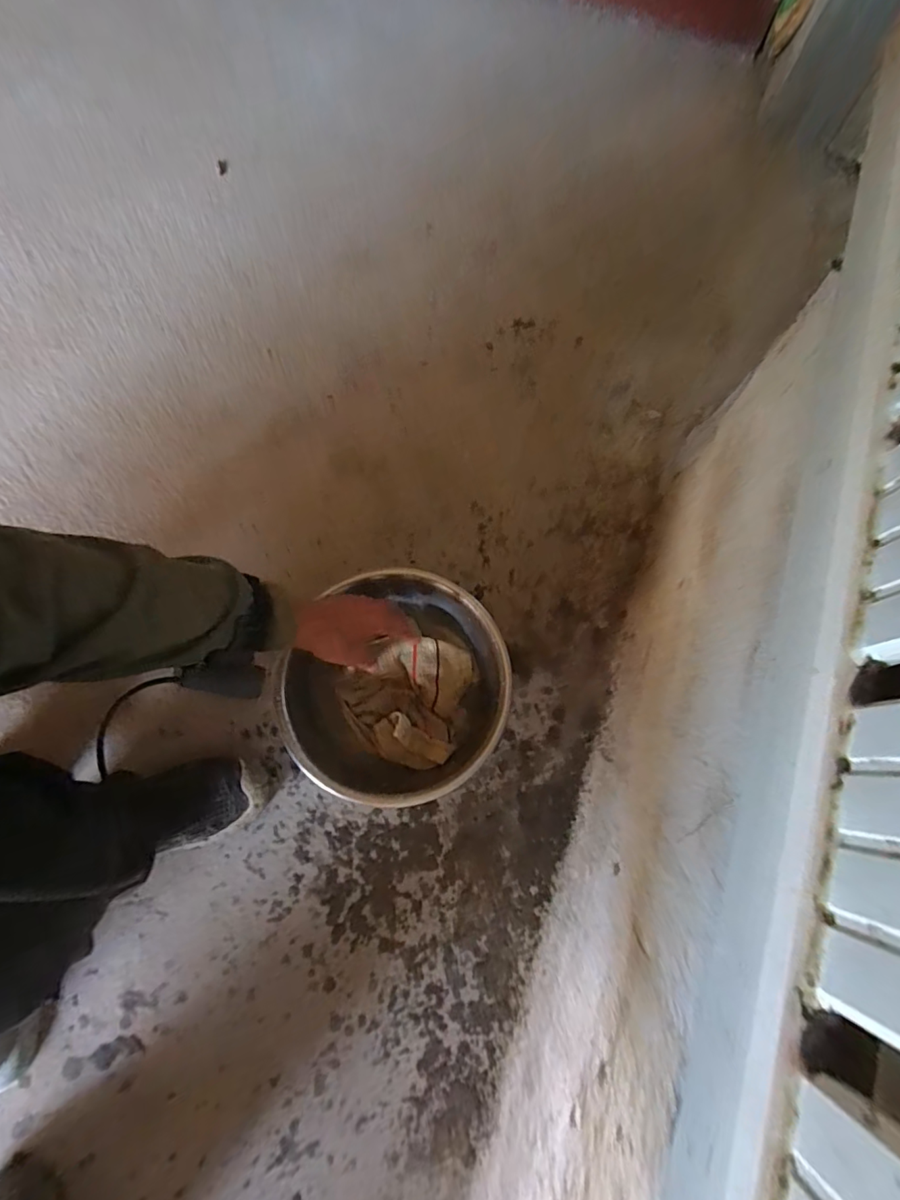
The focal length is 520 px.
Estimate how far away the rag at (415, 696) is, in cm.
65.3
